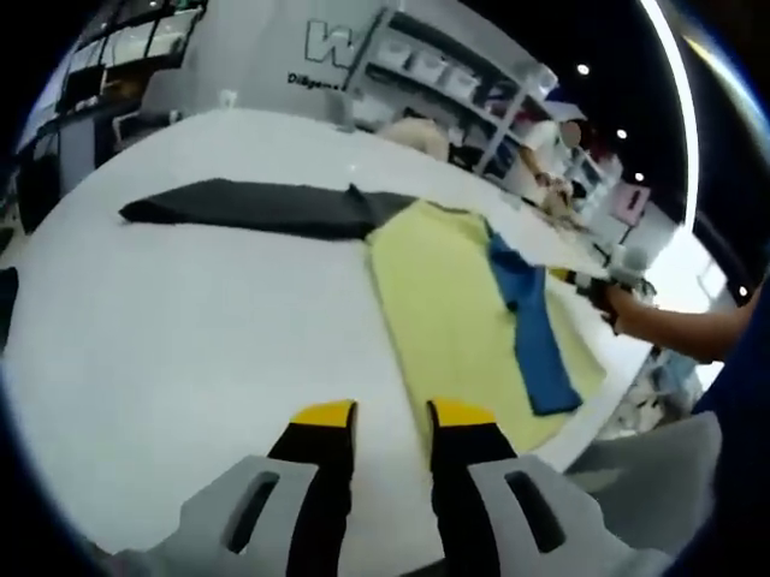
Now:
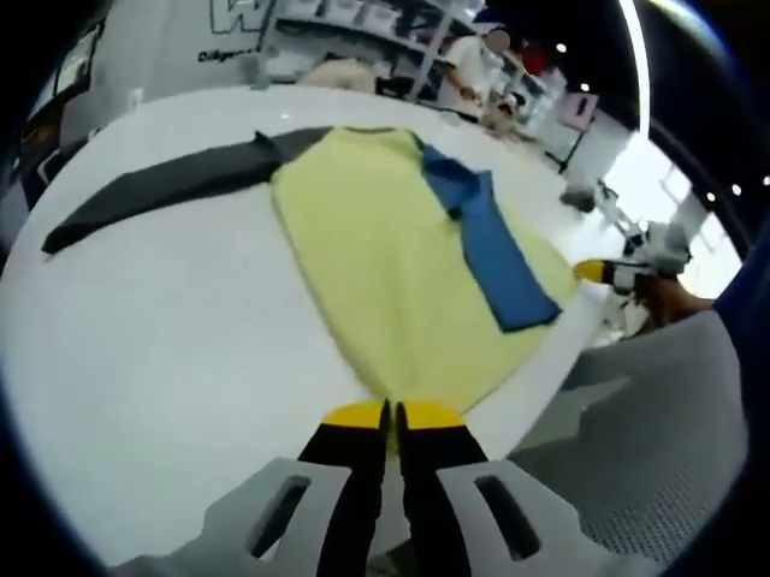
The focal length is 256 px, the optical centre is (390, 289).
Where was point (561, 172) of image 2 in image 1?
[605, 266]
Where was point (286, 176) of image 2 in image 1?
[380, 240]
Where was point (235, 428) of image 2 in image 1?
hidden
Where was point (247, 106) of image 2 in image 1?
[335, 149]
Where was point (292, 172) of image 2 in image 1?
[385, 237]
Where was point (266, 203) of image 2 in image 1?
[359, 261]
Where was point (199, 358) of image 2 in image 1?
[289, 383]
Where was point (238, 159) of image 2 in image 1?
[338, 210]
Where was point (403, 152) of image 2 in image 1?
[475, 236]
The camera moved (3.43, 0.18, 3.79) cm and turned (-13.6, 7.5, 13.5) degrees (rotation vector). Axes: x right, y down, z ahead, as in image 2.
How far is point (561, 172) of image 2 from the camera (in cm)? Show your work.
Match in image 1: (605, 266)
Lens distortion: too large to triangulate
Depth by eye ≈ 169.0 cm
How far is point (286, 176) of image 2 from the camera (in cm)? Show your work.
Match in image 1: (380, 240)
Lens distortion: too large to triangulate
Depth by eye ≈ 22.9 cm
